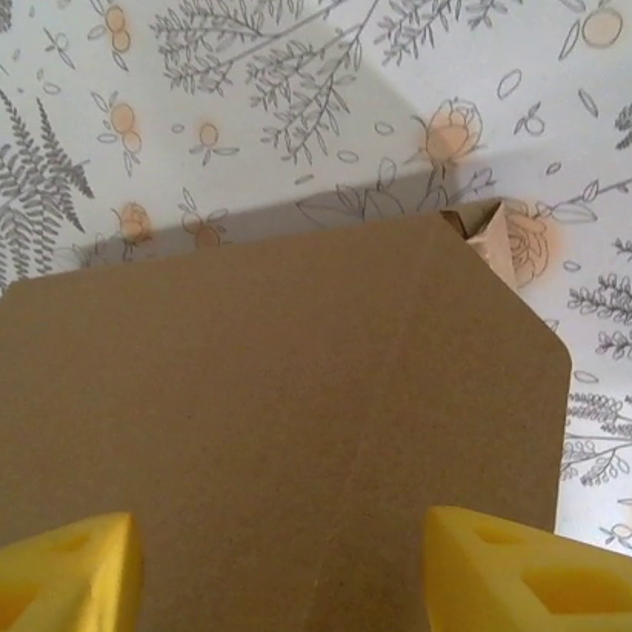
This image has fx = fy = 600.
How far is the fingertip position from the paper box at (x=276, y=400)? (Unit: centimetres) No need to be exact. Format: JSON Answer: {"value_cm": 4}
